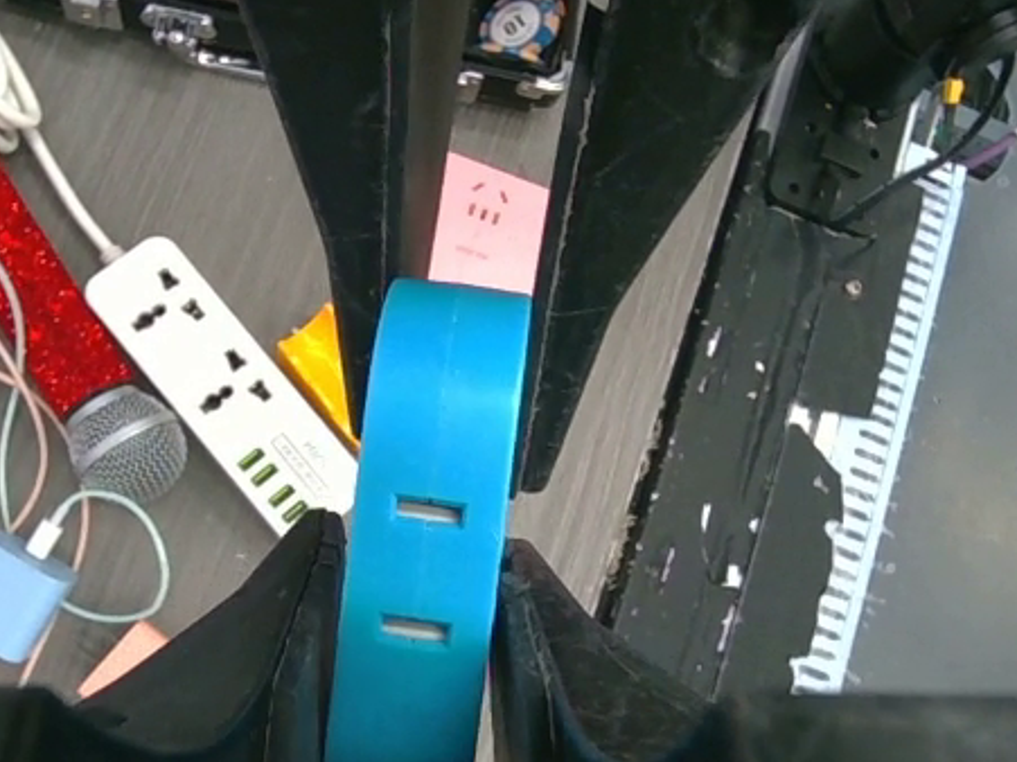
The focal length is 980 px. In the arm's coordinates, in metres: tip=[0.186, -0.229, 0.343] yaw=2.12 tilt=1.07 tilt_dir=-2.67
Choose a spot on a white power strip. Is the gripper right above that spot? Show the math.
White power strip: pixel (213, 373)
Going straight down, the gripper lands at: (421, 546)
Error right in the picture ≈ -0.060 m
Error up in the picture ≈ 0.101 m
Picture right, in the arm's axes = (cos(yaw), sin(yaw)) = (cos(2.12), sin(2.12)) = (-0.522, 0.853)
Picture up, in the arm's axes = (-sin(yaw), cos(yaw)) = (-0.853, -0.522)
Move = error right × picture right + error up × picture up = -0.060 × (-0.522, 0.853) + 0.101 × (-0.853, -0.522) = (-0.055, -0.104) m
Target = tip + move = (0.186, -0.229) + (-0.055, -0.104) = (0.131, -0.333) m
Length of the move = √((-0.055)² + (-0.104)²) = 0.118 m
Lined up (within 0.02 m)? 0.118 ≥ 0.02, so no
